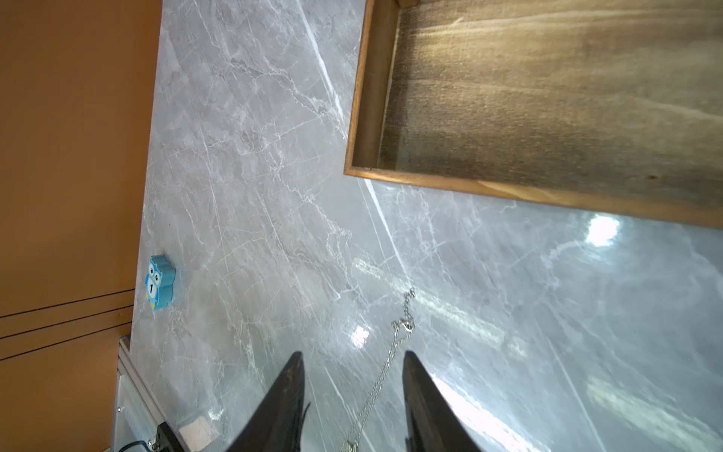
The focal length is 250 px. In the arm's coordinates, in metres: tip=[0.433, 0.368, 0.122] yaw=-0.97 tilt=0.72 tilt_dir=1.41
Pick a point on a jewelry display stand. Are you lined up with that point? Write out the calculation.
Jewelry display stand: pixel (371, 98)
Spot straight below the gripper: (432, 297)
Error right in the image ≈ -0.034 m
Error up in the image ≈ 0.131 m
Image right, in the arm's axes = (cos(yaw), sin(yaw)) = (cos(-0.97), sin(-0.97)) = (0.565, -0.825)
Image up, in the arm's axes = (-sin(yaw), cos(yaw)) = (0.825, 0.565)
Move = error right × image right + error up × image up = -0.034 × (0.565, -0.825) + 0.131 × (0.825, 0.565) = (0.089, 0.102) m
Goal = tip + move = (0.433, 0.368) + (0.089, 0.102) = (0.522, 0.470) m
Distance to move = √(0.089² + 0.102²) = 0.135 m
Lined up (within 0.02 m)? 0.135 ≥ 0.02, so no
